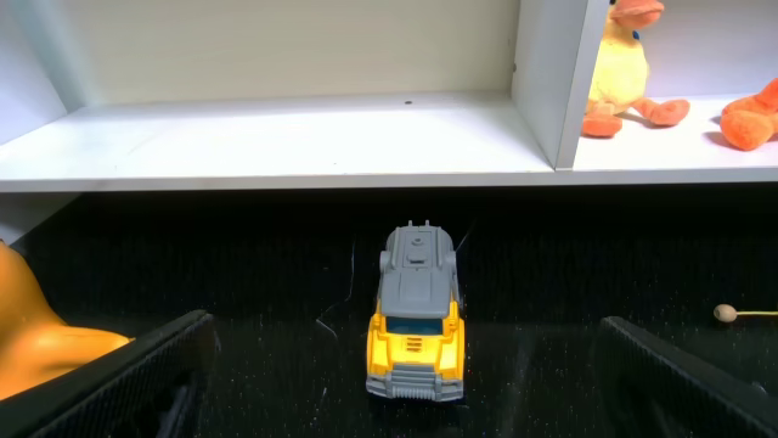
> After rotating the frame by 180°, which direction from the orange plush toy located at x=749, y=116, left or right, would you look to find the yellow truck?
right
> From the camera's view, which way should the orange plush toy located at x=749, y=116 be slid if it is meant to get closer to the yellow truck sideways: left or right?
left
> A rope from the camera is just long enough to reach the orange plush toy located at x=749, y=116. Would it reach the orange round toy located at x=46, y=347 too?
yes
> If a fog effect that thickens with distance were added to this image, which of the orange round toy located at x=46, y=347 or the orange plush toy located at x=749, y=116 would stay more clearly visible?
the orange round toy
